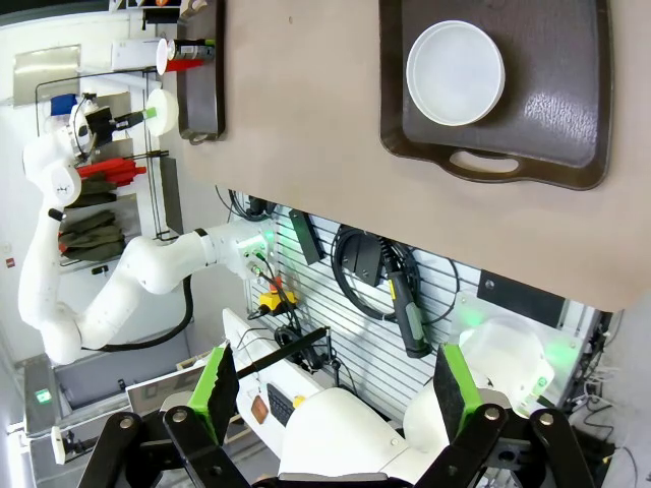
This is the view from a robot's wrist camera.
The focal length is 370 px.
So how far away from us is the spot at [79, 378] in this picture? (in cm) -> Approximately 392.4 cm.
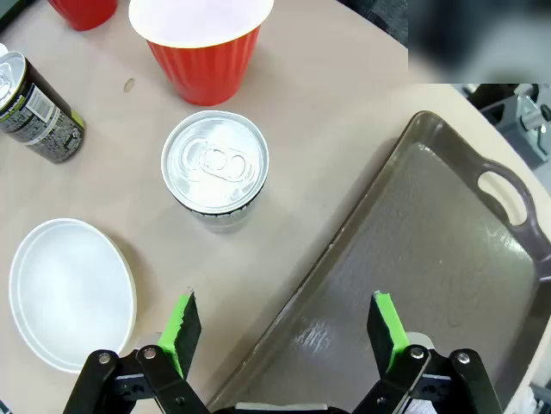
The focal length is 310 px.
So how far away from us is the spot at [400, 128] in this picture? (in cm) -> Approximately 28.2 cm.
